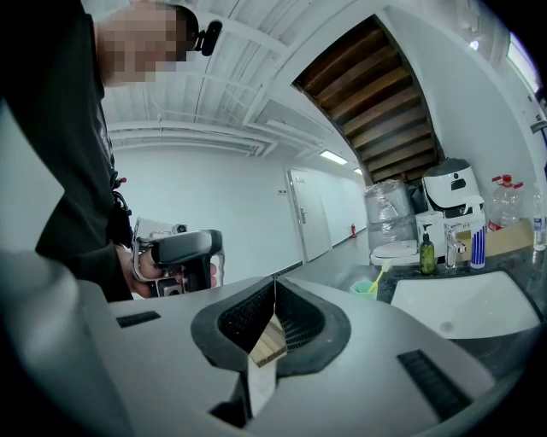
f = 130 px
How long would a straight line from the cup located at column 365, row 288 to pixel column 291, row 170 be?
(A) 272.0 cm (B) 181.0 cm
A
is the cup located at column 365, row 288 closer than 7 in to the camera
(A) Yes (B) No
B
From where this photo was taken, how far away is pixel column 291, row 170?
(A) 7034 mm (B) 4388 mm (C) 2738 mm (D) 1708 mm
C
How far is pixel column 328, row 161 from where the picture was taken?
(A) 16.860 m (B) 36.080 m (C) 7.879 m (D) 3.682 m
D
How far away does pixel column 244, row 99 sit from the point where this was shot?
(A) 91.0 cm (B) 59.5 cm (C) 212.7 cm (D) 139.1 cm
D
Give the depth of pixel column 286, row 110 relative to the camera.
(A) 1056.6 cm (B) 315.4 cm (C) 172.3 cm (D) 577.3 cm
C
